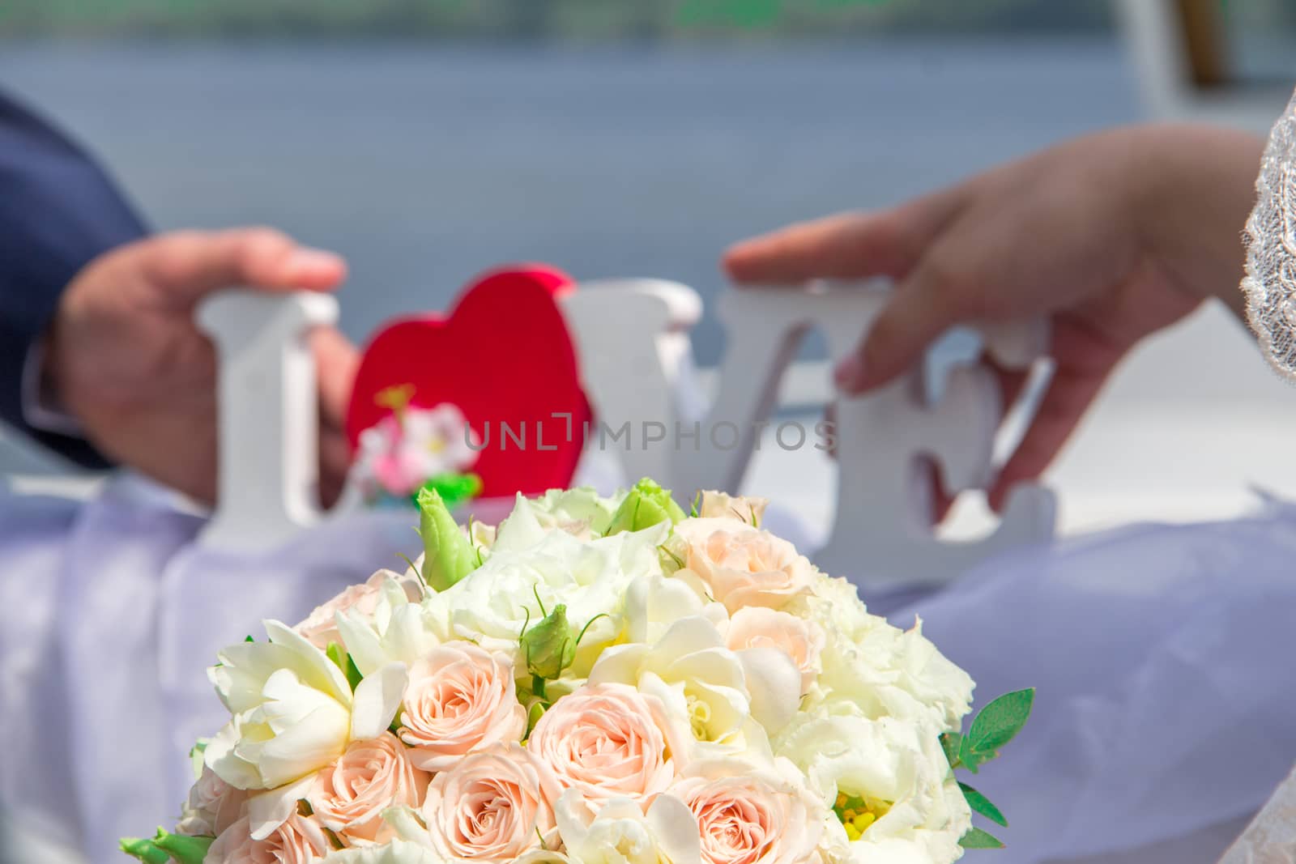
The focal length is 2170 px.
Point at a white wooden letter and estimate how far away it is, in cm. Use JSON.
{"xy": [266, 414], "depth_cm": 95.9}
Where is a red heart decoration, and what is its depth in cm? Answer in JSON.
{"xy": [489, 376], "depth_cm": 91.0}
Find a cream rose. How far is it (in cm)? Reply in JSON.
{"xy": [292, 712], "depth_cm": 54.6}
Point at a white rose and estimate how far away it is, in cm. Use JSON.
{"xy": [547, 585], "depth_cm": 56.2}
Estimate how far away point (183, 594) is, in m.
0.914
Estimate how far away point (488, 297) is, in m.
0.914
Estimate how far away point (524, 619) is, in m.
0.556
